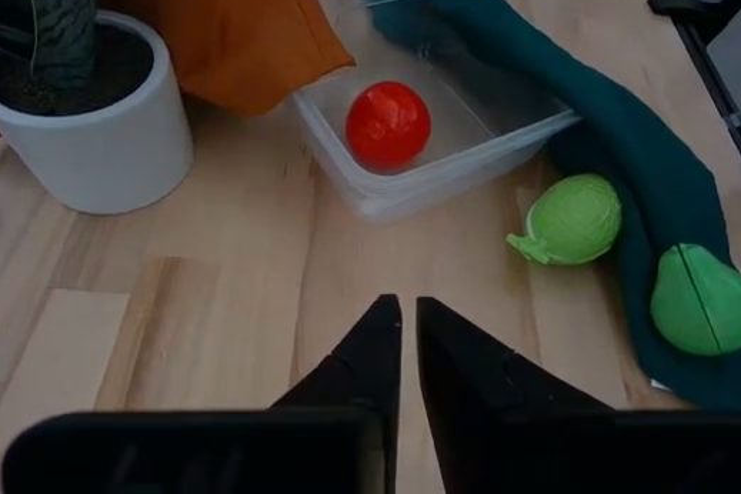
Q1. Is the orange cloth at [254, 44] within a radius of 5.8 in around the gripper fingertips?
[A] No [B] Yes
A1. A

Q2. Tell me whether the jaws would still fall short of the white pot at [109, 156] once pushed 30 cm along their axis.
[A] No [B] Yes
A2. A

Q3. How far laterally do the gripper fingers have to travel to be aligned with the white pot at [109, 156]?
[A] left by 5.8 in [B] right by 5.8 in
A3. A

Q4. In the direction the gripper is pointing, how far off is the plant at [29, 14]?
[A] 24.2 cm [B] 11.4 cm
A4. B

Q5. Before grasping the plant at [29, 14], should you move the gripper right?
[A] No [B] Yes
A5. A

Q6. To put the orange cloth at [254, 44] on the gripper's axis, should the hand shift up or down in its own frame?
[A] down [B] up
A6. B

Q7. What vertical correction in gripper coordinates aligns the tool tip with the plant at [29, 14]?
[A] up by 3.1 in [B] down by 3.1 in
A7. A

